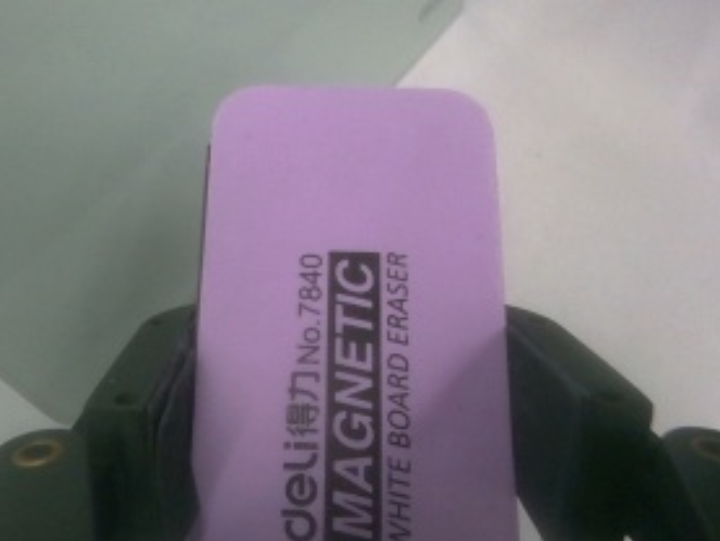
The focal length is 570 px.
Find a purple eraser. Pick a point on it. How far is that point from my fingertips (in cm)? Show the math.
Where the fingertips would meet: pixel (336, 349), depth ≈ 11.4 cm
Purple eraser: pixel (354, 529), depth ≈ 7.5 cm
Ahead = object depth − fingertip depth = 7.5 − 11.4 = -3.9 cm
Right of the fingertips ≈ -0.1 cm
Down from the fingertips ≈ 2.2 cm
Straight-line distance = √(ahead² + right² + down²) = √((-3.9)² + (-0.1)² + 2.2²) = 4.5 cm
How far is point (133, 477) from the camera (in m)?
0.07
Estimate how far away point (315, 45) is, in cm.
16.6
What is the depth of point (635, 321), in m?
0.17
